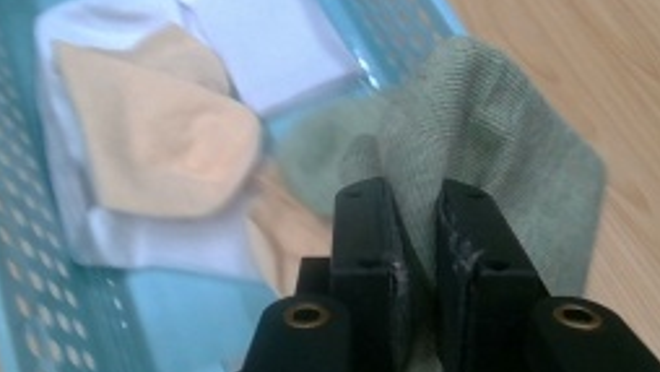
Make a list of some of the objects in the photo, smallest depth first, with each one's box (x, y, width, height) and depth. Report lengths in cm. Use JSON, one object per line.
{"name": "beige cloth", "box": [247, 164, 86, 133], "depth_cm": 28.0}
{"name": "beige cloth", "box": [55, 26, 207, 193], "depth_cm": 28.8}

